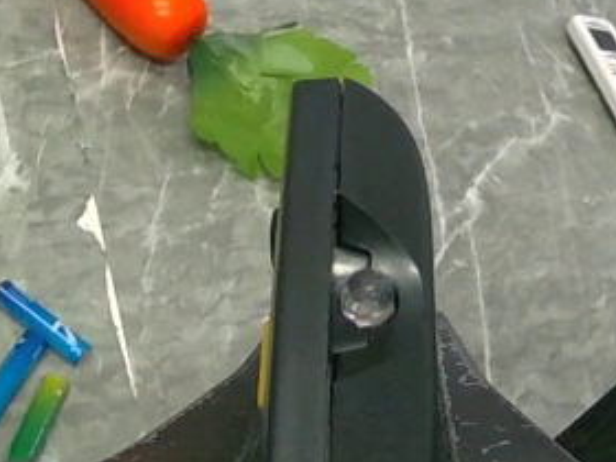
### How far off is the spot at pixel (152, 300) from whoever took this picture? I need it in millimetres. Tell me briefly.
The spot at pixel (152, 300) sits 391 millimetres from the camera.

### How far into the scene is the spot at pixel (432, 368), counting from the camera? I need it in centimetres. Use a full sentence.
The distance from the camera to the spot at pixel (432, 368) is 7.6 centimetres.

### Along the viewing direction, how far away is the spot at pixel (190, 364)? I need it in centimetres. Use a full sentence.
The distance from the camera to the spot at pixel (190, 364) is 38.0 centimetres.

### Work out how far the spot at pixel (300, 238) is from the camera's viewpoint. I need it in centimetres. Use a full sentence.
Measured from the camera, the spot at pixel (300, 238) is 7.7 centimetres away.

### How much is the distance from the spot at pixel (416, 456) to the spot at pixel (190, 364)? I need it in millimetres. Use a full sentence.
The real-world distance between the spot at pixel (416, 456) and the spot at pixel (190, 364) is approximately 315 millimetres.

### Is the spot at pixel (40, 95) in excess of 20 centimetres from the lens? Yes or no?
Yes

